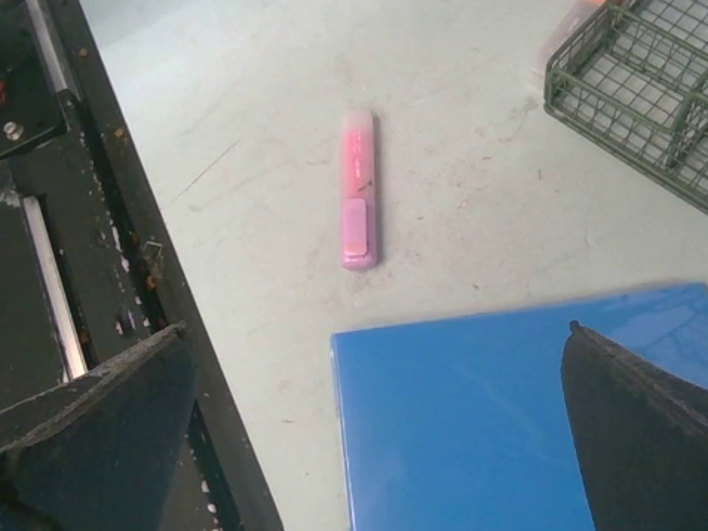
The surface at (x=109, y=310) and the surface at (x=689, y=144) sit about 40.2cm from each other.
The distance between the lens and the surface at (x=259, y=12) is 52.2cm.
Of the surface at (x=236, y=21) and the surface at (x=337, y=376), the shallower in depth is the surface at (x=337, y=376).
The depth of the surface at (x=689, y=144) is 40.6cm.
